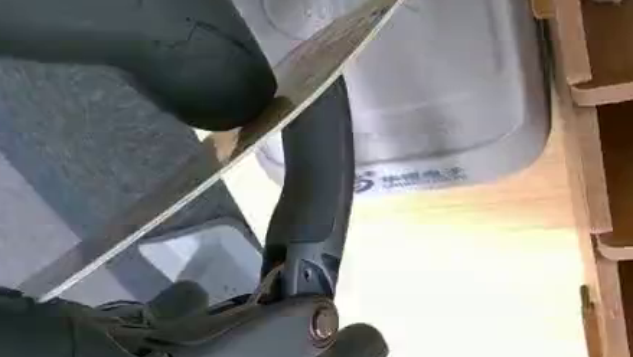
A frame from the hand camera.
Find the difference in distance from the camera, the spot at pixel column 167, row 232 versus the spot at pixel column 359, row 261. Give it in cm.
132.5
Find the difference in distance from the camera, the spot at pixel column 401, row 304 versus the spot at pixel column 371, row 153. Give it in cm.
10.0
Find the difference in distance from the camera, the spot at pixel column 535, row 328 versus the spot at pixel column 626, row 55. Give it in cm.
18.3
does the spot at pixel column 250, row 6 exceed 30 centimetres in distance from the camera
(yes/no)
no
Give the 3D distance separating the spot at pixel column 626, row 55 and the spot at pixel column 535, row 328. Give it in cm.
20.8
What is the Euclidean distance between the spot at pixel column 371, row 153 and the spot at pixel column 359, row 261? Give it in cm.
9.3
Please give distance of the spot at pixel column 167, row 232 from the spot at pixel column 250, row 6. Give it in cm.
149.7
